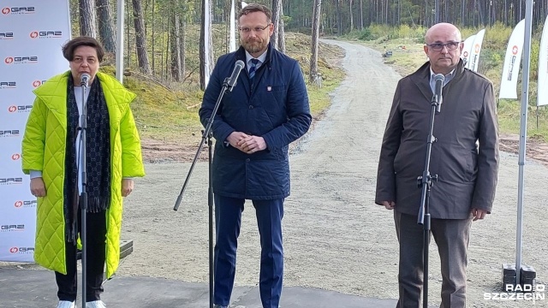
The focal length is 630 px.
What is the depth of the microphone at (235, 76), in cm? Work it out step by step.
Edges: (241, 60), (228, 90)
Actual size across the line of sight ≈ 16.4 cm
Size in the image = sqrt((241 - 228)^2 + (90 - 60)^2) = 33 px
Depth = focal length * actual size / size in the image = 630 * 16.4 / 33 = 313.1 cm
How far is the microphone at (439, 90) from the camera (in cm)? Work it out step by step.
Edges: (439, 73), (438, 112)
Actual size across the line of sight ≈ 17.2 cm
Size in the image = sqrt((439 - 438)^2 + (112 - 73)^2) = 39 px
Depth = focal length * actual size / size in the image = 630 * 17.2 / 39 = 277.8 cm
